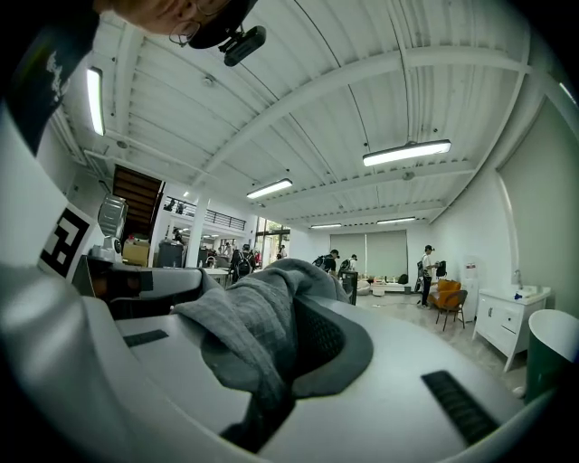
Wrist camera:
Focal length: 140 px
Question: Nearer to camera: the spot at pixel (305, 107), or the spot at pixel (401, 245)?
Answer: the spot at pixel (305, 107)

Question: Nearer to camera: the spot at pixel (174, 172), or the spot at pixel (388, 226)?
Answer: the spot at pixel (174, 172)

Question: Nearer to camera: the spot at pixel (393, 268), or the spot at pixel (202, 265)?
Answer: the spot at pixel (202, 265)

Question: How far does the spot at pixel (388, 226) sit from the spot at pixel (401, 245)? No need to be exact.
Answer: 0.8m

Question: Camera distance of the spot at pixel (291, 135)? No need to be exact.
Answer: 1.7m

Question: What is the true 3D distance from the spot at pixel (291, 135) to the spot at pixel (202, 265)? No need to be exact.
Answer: 3.5m

